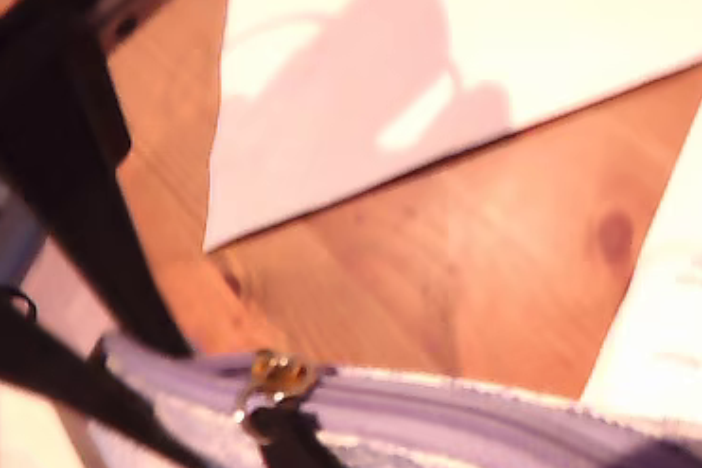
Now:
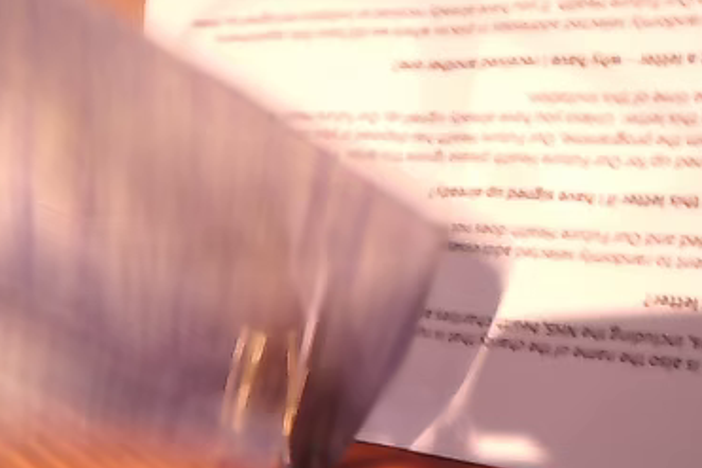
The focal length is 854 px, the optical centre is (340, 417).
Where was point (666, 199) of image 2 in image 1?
out of view
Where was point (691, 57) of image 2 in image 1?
out of view
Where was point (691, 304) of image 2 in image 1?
out of view
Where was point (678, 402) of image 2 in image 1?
out of view
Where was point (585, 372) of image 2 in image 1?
out of view
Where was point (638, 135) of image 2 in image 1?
out of view
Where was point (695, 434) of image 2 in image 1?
out of view
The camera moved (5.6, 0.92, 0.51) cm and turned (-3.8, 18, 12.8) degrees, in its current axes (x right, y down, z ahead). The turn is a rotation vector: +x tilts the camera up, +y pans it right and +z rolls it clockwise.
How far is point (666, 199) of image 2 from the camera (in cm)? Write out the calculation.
Same point in image 1: out of view, so can't triangulate
Depth by eye ≈ 17.7 cm
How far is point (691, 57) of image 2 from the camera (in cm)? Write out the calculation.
Same point in image 1: out of view, so can't triangulate
Depth by eye ≈ 17.6 cm
